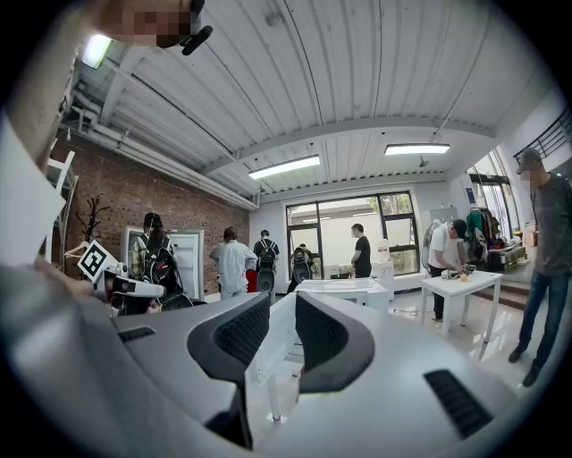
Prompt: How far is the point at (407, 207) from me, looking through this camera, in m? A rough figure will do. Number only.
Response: 2.96

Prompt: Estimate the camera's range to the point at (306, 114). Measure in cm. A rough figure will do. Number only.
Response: 146

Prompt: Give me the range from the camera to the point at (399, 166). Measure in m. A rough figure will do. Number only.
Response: 2.44

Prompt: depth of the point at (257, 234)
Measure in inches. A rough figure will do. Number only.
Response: 158

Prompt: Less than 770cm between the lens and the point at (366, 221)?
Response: Yes

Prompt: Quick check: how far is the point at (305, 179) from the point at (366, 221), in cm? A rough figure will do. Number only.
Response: 200

